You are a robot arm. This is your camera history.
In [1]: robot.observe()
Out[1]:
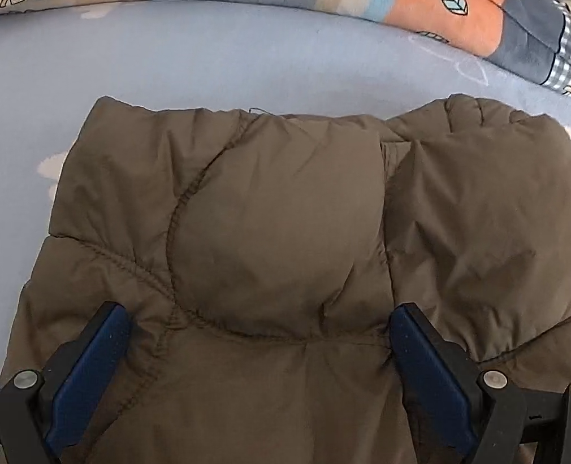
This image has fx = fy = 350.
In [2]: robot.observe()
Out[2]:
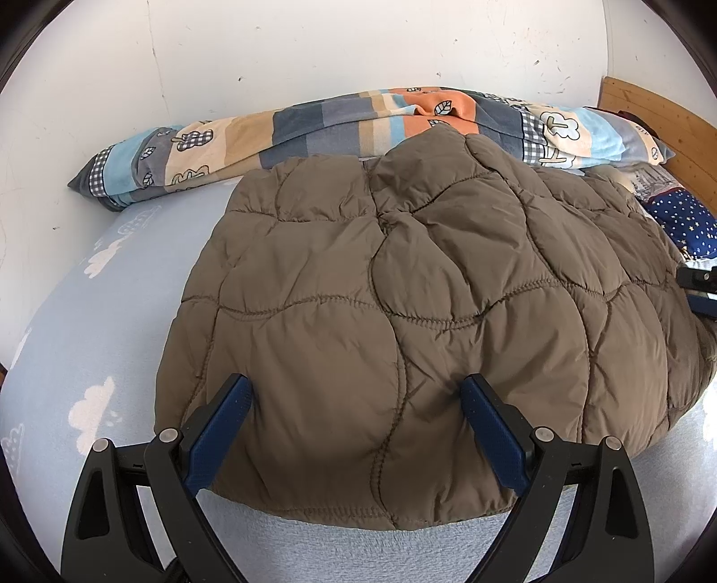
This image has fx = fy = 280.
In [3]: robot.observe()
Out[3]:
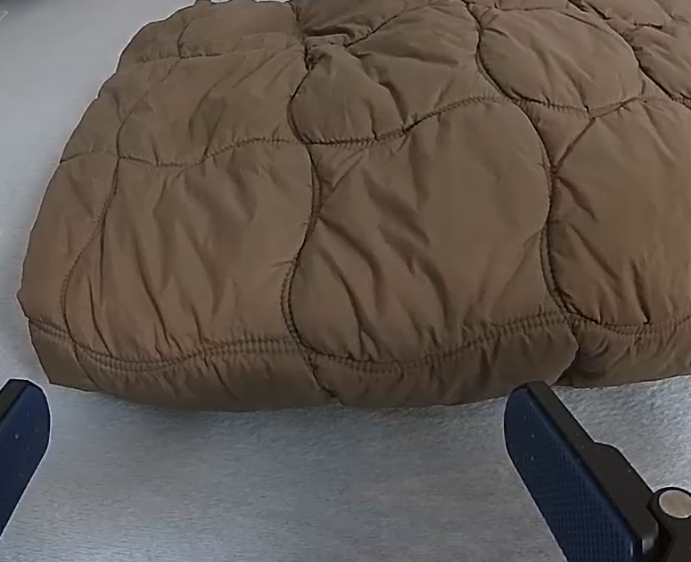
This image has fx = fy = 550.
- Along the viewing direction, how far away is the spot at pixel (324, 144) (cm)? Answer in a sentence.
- Judging by eye, the spot at pixel (324, 144) is 22.6 cm from the camera.
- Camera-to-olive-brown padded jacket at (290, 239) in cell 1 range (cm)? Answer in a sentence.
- The distance from the camera to the olive-brown padded jacket at (290, 239) in cell 1 comes out to 10.1 cm.
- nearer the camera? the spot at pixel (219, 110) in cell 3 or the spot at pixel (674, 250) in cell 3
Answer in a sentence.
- Between the spot at pixel (219, 110) in cell 3 and the spot at pixel (674, 250) in cell 3, the lens is nearest to the spot at pixel (674, 250) in cell 3.
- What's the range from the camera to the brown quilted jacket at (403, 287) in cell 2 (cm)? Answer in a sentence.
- The camera is separated from the brown quilted jacket at (403, 287) in cell 2 by 12.6 cm.
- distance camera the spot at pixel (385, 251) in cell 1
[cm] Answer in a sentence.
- The depth of the spot at pixel (385, 251) in cell 1 is 11.5 cm.
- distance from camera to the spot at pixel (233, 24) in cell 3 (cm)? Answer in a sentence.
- In camera coordinates, the spot at pixel (233, 24) in cell 3 has a depth of 30.1 cm.
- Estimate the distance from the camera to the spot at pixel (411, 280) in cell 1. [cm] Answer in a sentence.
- The camera is separated from the spot at pixel (411, 280) in cell 1 by 11.2 cm.
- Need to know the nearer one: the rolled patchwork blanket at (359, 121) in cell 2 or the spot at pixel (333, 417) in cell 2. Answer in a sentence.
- In the depth comparison of the rolled patchwork blanket at (359, 121) in cell 2 and the spot at pixel (333, 417) in cell 2, the closer one is the spot at pixel (333, 417) in cell 2.
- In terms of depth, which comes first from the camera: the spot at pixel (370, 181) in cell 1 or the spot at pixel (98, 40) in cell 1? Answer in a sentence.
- From the camera's viewpoint, the closer of the spot at pixel (370, 181) in cell 1 and the spot at pixel (98, 40) in cell 1 is the spot at pixel (370, 181) in cell 1.
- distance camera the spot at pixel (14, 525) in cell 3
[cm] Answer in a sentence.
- The spot at pixel (14, 525) in cell 3 is at a depth of 20.6 cm.
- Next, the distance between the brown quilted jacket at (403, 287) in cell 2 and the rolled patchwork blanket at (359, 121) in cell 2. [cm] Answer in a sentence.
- As the crow flies, the brown quilted jacket at (403, 287) in cell 2 to the rolled patchwork blanket at (359, 121) in cell 2 is 51.0 cm.
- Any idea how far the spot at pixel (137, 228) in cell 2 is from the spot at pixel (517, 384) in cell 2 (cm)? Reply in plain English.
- Straight-line distance, the spot at pixel (137, 228) in cell 2 to the spot at pixel (517, 384) in cell 2: 67.8 cm.
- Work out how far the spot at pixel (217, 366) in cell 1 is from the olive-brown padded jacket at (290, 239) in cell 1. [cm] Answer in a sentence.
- A straight line from the spot at pixel (217, 366) in cell 1 to the olive-brown padded jacket at (290, 239) in cell 1 would be 4.6 cm long.
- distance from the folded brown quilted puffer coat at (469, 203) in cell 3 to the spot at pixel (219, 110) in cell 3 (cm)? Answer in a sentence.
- The real-world distance between the folded brown quilted puffer coat at (469, 203) in cell 3 and the spot at pixel (219, 110) in cell 3 is approximately 13.0 cm.
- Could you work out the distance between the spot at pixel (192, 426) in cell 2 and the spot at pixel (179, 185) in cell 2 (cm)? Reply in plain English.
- Straight-line distance, the spot at pixel (192, 426) in cell 2 to the spot at pixel (179, 185) in cell 2: 66.0 cm.
